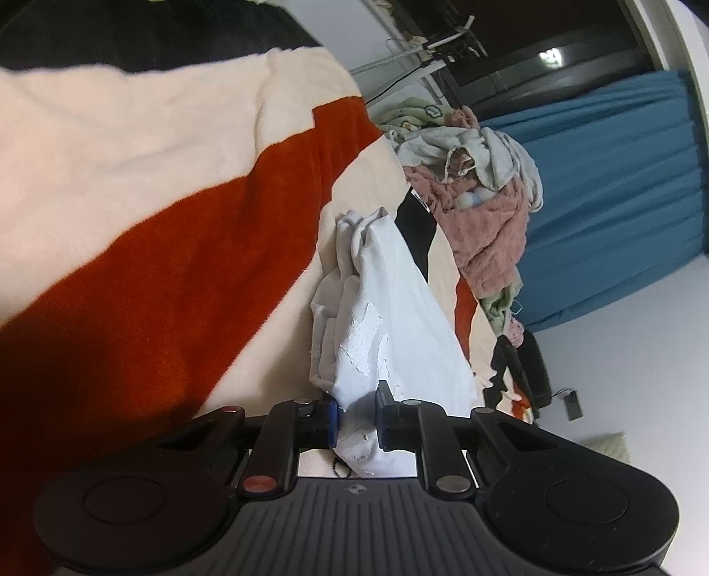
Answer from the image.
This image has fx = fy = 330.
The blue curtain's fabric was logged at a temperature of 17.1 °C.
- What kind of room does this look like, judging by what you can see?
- A bedroom
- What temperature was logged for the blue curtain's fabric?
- The blue curtain's fabric was logged at 17.1 °C.
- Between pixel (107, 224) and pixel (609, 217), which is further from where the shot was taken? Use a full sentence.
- From the camera's viewpoint, the farther of pixel (609, 217) and pixel (107, 224) is pixel (609, 217).
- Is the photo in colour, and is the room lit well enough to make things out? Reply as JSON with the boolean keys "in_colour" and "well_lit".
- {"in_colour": true, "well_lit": true}
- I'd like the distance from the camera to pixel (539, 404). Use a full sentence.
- The distance between the lens and pixel (539, 404) is 1.56 m.
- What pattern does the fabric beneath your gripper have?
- It has broad stripes or bands of cream, rust red and black.
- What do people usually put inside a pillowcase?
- A pillow
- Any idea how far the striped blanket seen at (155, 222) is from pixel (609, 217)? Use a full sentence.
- Measured point to point, the striped blanket seen at (155, 222) and pixel (609, 217) are 2.07 m apart.
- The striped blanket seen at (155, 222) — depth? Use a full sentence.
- Measured from the camera, the striped blanket seen at (155, 222) is 0.13 m away.
